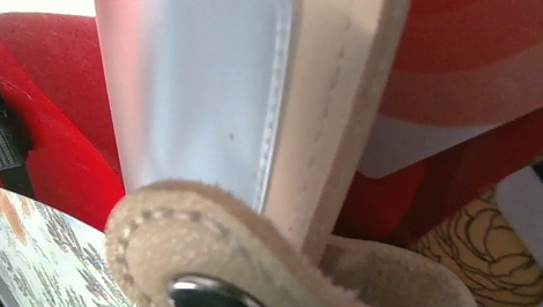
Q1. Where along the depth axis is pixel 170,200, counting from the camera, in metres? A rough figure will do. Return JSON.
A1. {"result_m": 0.06}

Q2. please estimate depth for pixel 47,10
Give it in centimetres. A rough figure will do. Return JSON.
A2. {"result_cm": 9}

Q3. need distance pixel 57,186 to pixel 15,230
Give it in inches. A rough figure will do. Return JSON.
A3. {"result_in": 6}

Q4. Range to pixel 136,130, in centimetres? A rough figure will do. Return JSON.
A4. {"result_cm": 10}

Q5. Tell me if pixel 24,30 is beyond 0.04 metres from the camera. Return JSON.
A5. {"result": true}

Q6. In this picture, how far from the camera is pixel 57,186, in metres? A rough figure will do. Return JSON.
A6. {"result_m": 0.12}

